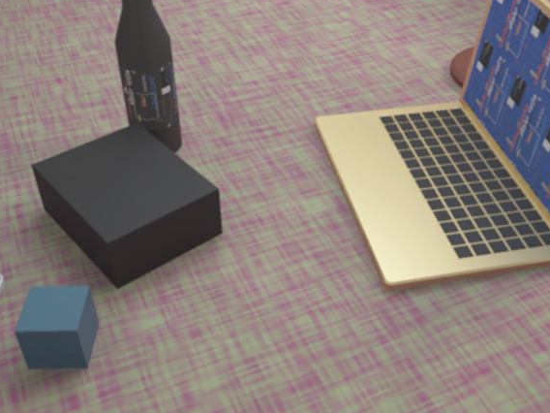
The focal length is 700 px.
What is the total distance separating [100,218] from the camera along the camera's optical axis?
2.161 feet

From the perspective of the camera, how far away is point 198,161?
2.724ft

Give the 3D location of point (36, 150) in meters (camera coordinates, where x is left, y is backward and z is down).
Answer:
(0.286, -0.849, -0.067)

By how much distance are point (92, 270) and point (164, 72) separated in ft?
0.77

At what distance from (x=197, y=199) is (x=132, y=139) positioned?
0.13 meters

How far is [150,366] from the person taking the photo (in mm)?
601

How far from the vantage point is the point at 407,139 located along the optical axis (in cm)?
84.3

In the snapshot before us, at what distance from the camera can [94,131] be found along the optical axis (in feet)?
2.89

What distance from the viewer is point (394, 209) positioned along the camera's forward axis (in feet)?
2.43

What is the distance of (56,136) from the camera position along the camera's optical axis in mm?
873

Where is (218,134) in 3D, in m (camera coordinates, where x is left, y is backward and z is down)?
(0.070, -0.874, -0.090)

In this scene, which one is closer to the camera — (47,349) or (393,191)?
(47,349)

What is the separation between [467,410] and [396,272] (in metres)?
0.15

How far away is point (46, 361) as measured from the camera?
0.59 metres

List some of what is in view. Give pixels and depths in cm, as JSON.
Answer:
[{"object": "box", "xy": [129, 203], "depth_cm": 67.6}, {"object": "laptop", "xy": [494, 151], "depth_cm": 82.1}, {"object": "block", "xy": [57, 327], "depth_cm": 57.1}]

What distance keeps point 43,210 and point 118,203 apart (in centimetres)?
13.2
